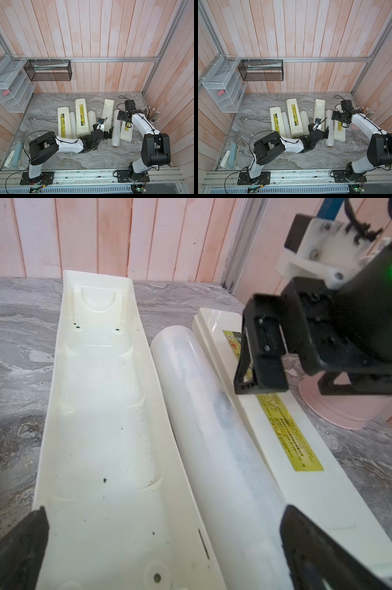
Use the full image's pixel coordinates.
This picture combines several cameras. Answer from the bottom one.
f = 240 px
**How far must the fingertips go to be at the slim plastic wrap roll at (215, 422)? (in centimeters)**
11.0 centimeters

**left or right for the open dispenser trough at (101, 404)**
left

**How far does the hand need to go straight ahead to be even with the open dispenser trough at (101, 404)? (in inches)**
5.9 inches

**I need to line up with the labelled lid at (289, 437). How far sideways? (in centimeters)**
right 12.0 centimeters

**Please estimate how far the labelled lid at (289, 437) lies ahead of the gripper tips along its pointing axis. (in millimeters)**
117 millimeters

